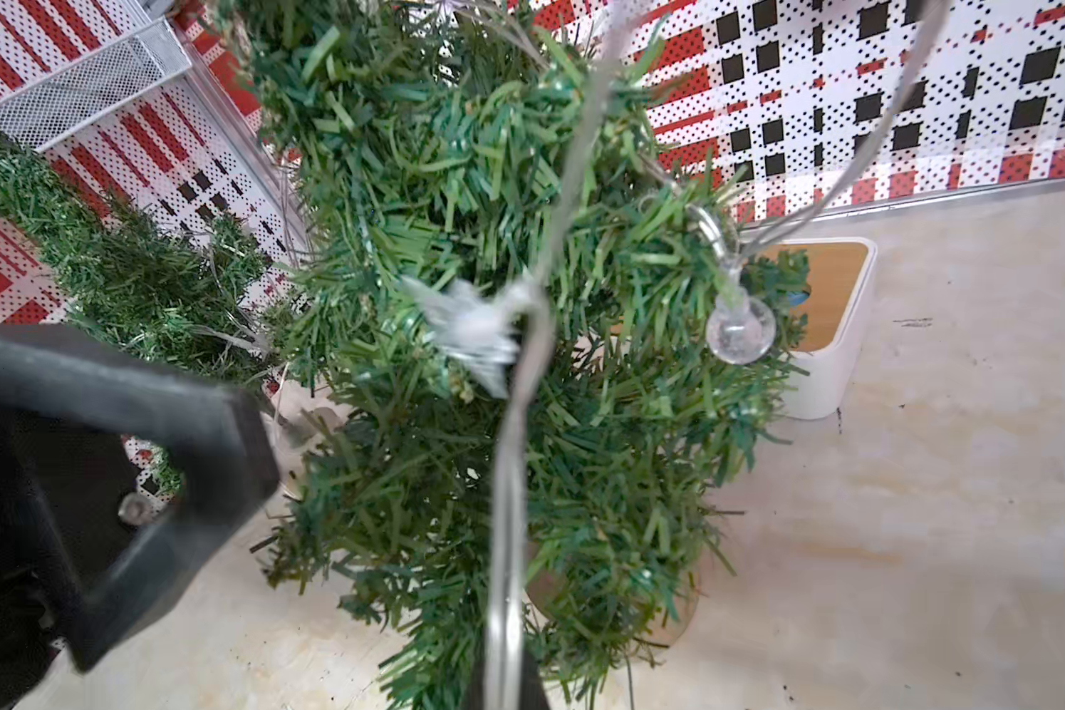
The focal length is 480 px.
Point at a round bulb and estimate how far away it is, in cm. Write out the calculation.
Pixel: (738, 331)
Edges: (706, 330), (775, 330)
Apparent span = 775 - 706 = 69 px
Actual span ~ 1.9 cm
Distance = focal length * actual span / apparent span = 480 * 1.9 / 69 = 13.2 cm
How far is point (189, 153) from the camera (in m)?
0.72
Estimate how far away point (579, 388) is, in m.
0.15
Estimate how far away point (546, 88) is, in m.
0.12
